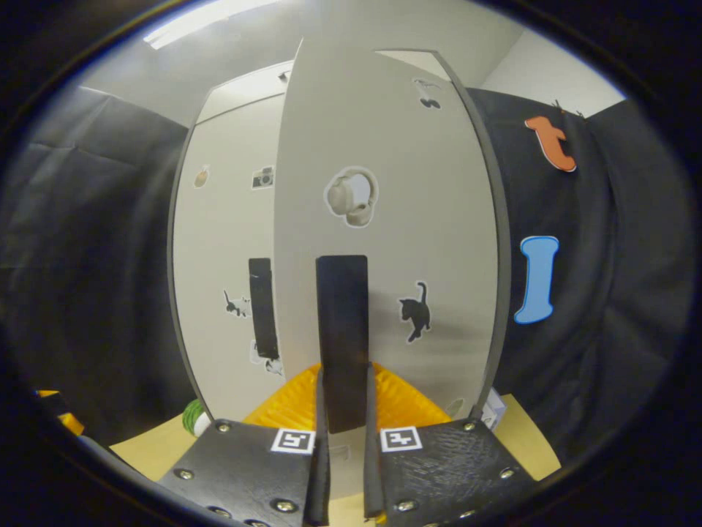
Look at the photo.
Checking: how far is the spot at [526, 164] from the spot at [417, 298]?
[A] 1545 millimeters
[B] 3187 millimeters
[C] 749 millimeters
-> C
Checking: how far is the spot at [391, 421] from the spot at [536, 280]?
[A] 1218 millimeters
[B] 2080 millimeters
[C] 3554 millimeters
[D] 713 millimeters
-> D
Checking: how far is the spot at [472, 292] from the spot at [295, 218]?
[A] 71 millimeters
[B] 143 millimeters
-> B
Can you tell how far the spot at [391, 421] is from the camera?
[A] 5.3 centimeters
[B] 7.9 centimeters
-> B
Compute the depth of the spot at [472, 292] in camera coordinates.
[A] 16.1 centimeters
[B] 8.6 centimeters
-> A
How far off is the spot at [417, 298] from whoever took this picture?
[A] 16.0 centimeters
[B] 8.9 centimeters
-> A
